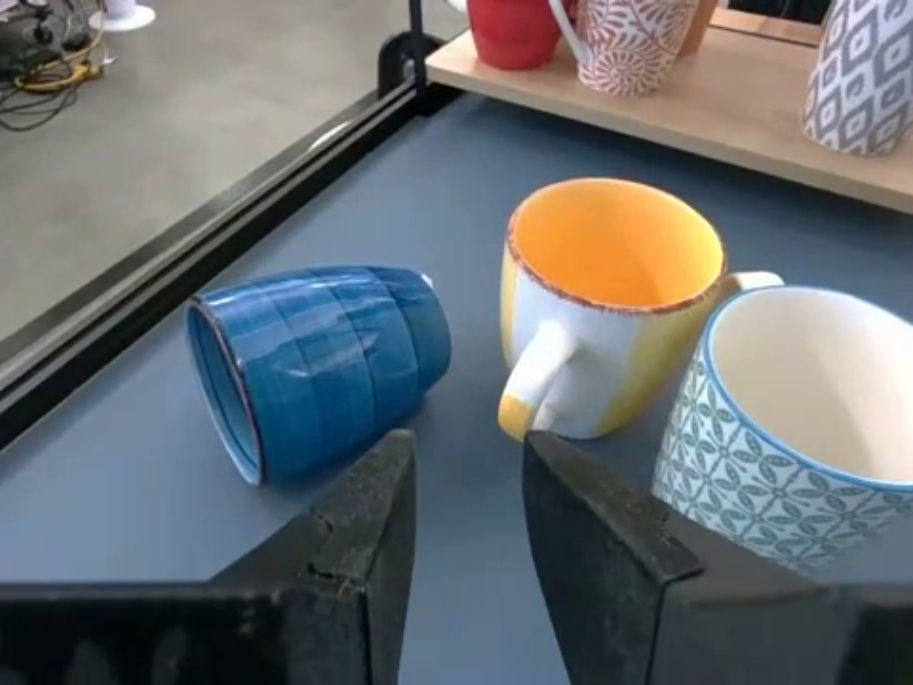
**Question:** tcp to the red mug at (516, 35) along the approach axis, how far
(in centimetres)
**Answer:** 41.6

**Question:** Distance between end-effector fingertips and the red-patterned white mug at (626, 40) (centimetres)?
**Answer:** 40.8

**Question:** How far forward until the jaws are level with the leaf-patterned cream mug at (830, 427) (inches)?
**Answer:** 4.6

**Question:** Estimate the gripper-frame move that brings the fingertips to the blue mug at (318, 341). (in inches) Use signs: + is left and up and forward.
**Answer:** 1.9, -0.9, 5.1

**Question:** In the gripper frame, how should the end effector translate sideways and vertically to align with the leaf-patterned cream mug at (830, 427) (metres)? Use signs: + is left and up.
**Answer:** -0.152, -0.055

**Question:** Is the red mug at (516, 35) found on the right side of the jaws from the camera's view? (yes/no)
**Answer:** Yes

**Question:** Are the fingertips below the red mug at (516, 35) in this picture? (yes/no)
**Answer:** Yes

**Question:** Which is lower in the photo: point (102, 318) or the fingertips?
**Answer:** The fingertips

